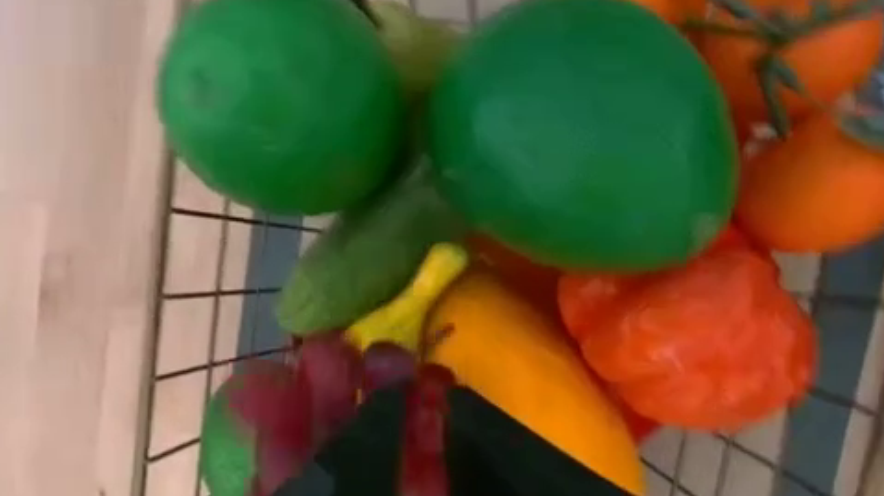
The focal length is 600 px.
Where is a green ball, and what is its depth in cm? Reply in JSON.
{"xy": [281, 106], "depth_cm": 15.1}
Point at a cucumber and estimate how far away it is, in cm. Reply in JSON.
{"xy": [358, 262], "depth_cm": 20.1}
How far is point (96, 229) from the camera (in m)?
0.333
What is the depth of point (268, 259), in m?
0.316
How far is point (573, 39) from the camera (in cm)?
12.9
